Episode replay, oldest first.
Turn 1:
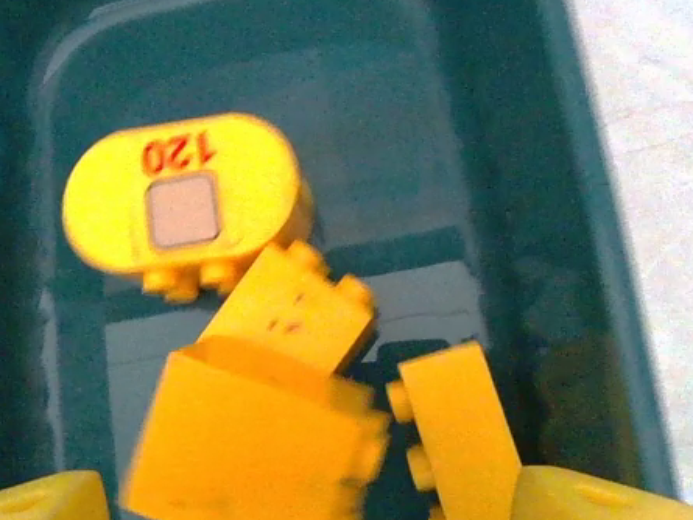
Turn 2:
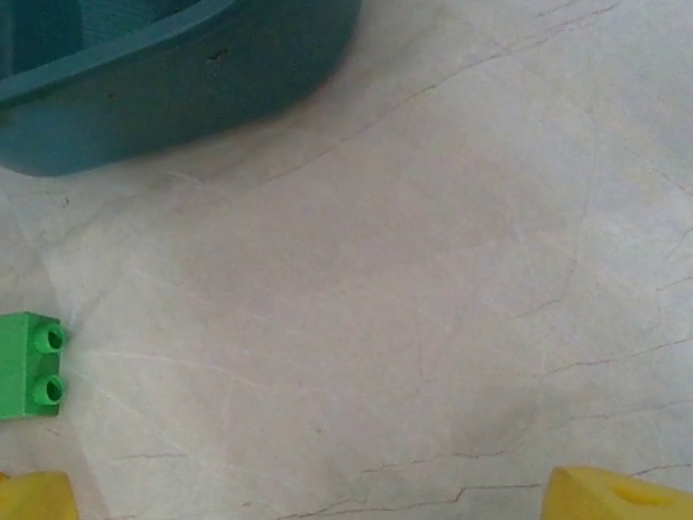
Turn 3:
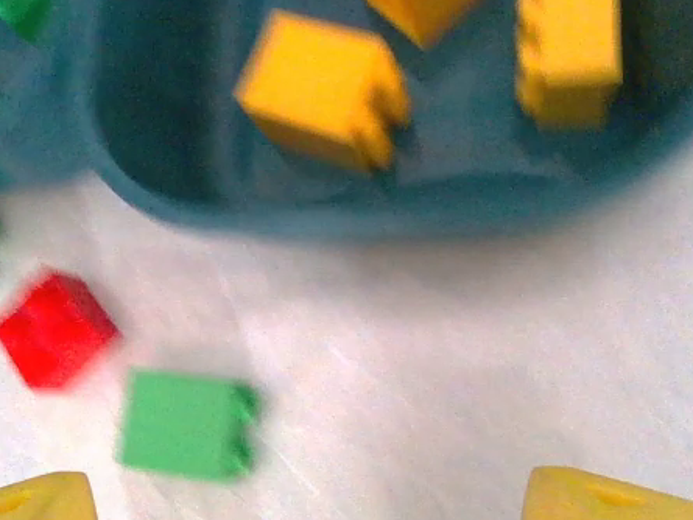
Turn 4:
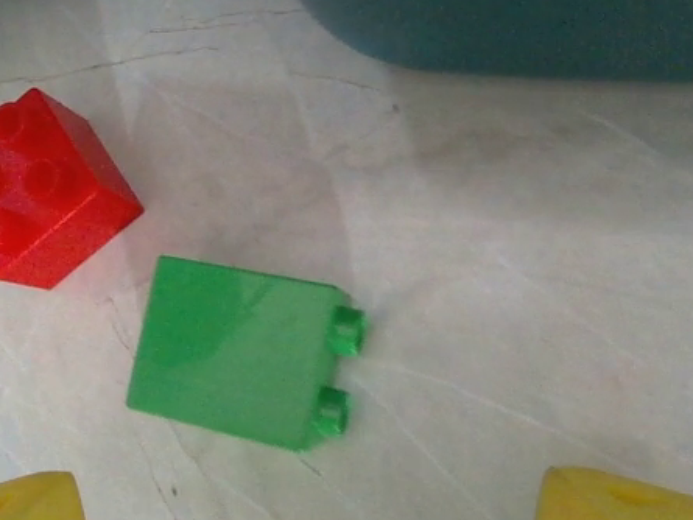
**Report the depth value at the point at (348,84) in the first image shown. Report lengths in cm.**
19.1cm

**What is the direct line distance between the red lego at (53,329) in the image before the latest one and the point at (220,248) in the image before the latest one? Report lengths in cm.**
6.3cm

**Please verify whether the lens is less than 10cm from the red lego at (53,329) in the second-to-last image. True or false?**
False

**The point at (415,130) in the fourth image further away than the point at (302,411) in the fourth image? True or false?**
True

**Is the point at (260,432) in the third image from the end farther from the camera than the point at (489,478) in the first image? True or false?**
True

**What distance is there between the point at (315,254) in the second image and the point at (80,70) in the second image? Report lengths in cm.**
8.0cm

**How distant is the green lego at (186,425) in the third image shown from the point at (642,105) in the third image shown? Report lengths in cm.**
16.7cm

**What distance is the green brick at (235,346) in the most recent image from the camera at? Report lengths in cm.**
11.5cm

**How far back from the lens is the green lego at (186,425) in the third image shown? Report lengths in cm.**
19.0cm

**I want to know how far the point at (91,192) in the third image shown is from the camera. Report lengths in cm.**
23.4cm

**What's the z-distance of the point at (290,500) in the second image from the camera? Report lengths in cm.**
16.3cm

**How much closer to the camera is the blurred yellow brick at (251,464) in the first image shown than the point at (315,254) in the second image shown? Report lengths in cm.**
5.9cm

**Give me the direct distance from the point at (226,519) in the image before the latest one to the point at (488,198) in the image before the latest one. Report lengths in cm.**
13.4cm

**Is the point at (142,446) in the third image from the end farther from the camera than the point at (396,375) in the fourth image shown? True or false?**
True

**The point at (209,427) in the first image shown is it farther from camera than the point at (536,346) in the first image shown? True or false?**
False

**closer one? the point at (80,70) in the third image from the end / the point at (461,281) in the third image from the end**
The point at (80,70) in the third image from the end

